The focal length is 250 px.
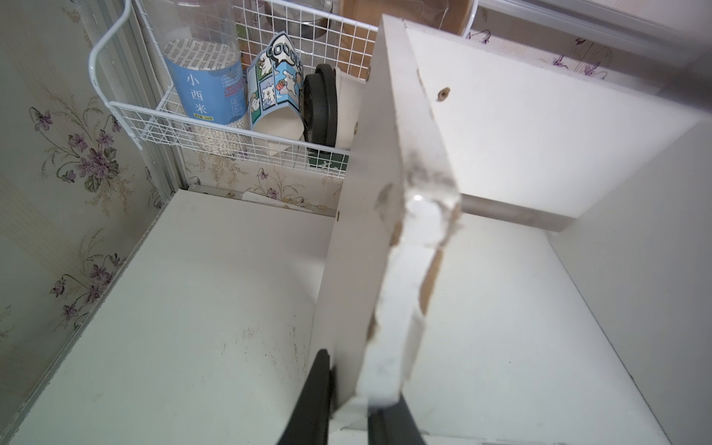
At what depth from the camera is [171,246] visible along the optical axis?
408 millimetres

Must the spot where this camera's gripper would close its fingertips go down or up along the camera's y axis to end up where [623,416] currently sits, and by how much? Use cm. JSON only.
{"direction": "down", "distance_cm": 5.7}

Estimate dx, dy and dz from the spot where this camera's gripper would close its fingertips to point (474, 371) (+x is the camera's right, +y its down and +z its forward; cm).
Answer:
(7.3, 3.4, 5.4)

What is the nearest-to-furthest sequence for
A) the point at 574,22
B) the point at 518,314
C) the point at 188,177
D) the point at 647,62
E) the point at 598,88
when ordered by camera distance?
1. the point at 598,88
2. the point at 518,314
3. the point at 574,22
4. the point at 647,62
5. the point at 188,177

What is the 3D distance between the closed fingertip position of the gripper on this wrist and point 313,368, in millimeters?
27

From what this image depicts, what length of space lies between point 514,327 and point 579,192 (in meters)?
0.11

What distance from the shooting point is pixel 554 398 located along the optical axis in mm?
144

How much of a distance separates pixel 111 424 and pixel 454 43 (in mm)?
452

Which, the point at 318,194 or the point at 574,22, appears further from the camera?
the point at 318,194

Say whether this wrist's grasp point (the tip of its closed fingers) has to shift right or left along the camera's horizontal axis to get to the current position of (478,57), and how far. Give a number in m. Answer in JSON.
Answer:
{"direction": "right", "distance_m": 0.068}

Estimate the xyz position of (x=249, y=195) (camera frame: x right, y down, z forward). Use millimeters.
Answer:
(-216, -48, 524)

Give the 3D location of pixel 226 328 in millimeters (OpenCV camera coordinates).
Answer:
(-176, 143, 350)

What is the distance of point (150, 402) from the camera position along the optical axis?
286 millimetres

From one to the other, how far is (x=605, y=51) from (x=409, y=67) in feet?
1.58

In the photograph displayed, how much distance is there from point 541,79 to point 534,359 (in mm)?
154

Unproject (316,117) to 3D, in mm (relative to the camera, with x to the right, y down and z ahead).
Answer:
(-33, -89, 232)

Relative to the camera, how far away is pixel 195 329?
34.1 cm

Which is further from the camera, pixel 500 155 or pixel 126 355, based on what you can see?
pixel 126 355

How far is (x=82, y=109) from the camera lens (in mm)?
320

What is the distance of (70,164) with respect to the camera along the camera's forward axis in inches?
12.45

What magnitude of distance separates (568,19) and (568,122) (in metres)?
0.26

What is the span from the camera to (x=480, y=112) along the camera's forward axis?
14.0 cm

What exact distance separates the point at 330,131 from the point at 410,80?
0.17m

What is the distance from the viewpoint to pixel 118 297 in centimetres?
34.6

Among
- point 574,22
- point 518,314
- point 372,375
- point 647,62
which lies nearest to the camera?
point 372,375

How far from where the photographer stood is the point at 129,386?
0.29m
